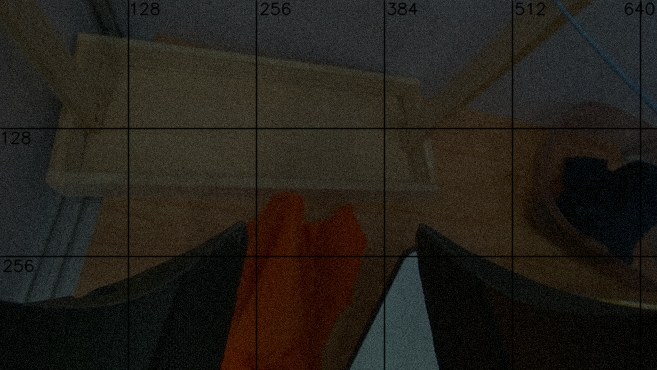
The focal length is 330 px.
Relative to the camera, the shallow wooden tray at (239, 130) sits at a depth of 561 millimetres.
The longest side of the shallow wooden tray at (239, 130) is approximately 569 millimetres.
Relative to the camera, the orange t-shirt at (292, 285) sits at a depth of 444 millimetres.
